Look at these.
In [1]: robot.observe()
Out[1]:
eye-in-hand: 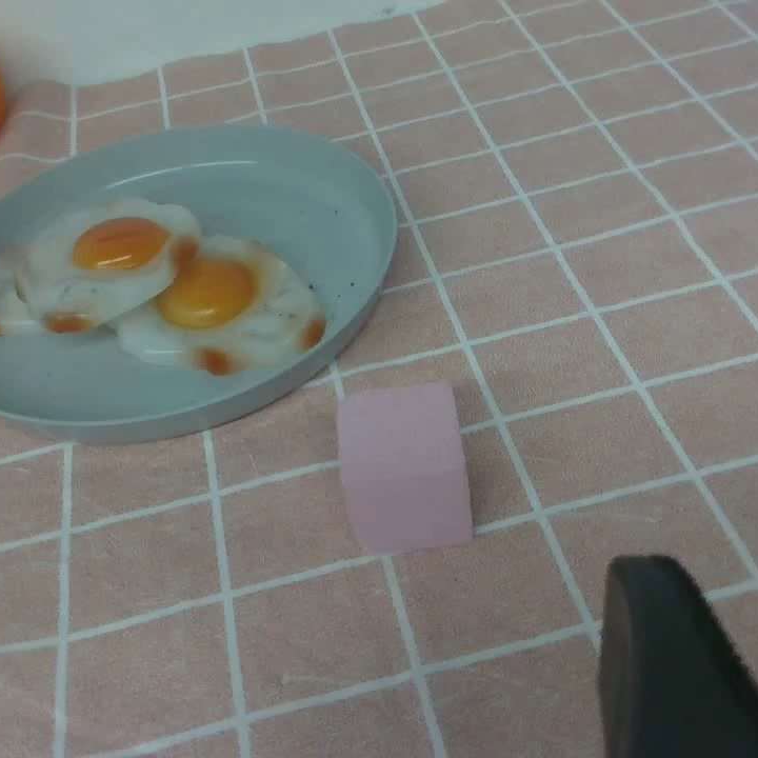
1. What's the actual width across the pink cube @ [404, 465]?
About 0.035 m, judging by the image.
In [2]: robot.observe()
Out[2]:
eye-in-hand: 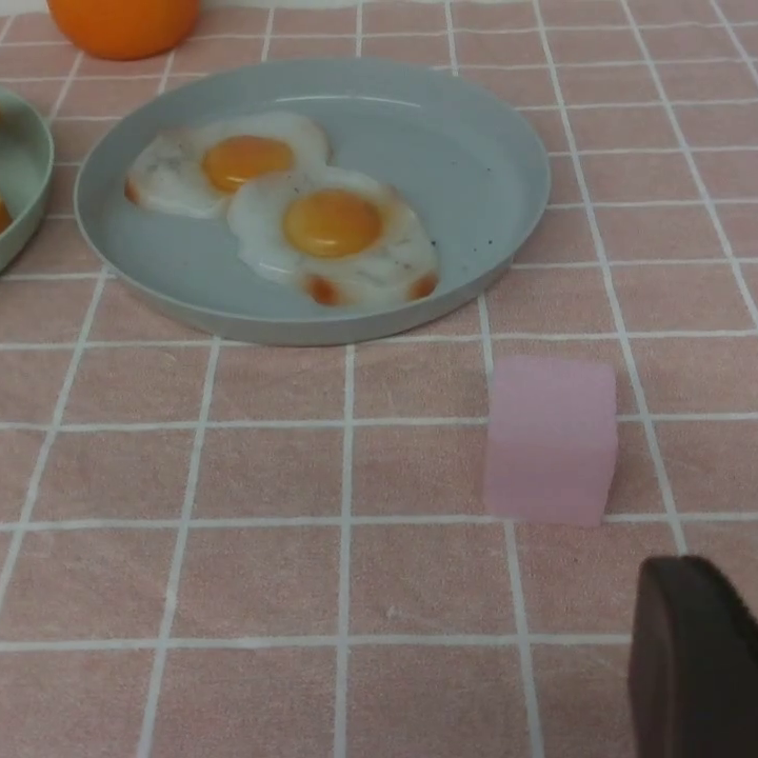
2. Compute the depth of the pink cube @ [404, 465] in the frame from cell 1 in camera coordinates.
About 0.265 m.
